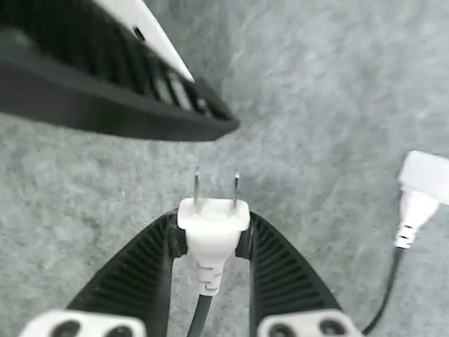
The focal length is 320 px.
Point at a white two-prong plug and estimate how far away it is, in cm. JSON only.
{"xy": [212, 222], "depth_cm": 11.8}
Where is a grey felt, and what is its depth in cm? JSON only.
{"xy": [334, 84], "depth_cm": 16.9}
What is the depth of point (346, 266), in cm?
20.7
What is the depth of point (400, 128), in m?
0.19
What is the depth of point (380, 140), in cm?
18.6
